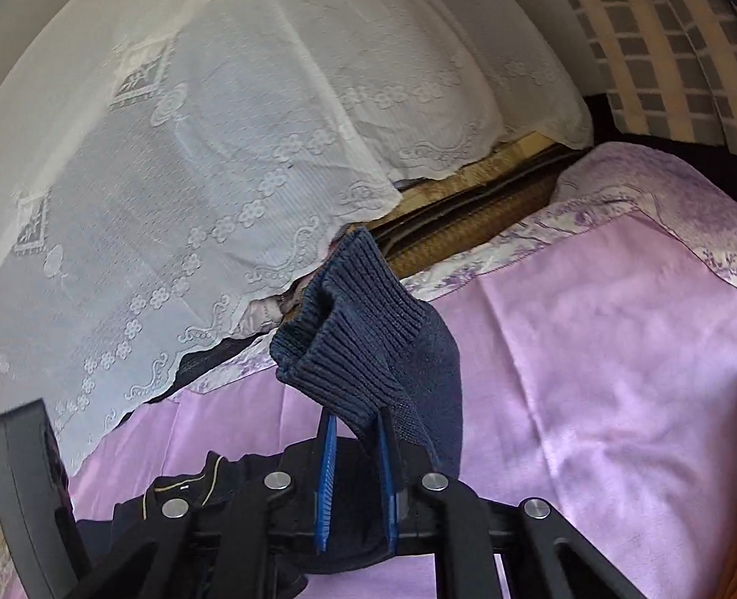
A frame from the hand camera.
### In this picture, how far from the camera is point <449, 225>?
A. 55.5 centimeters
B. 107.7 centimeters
A. 55.5 centimeters

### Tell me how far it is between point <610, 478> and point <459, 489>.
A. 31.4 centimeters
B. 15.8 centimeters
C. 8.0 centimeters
B. 15.8 centimeters

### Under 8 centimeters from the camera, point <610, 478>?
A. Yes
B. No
B. No

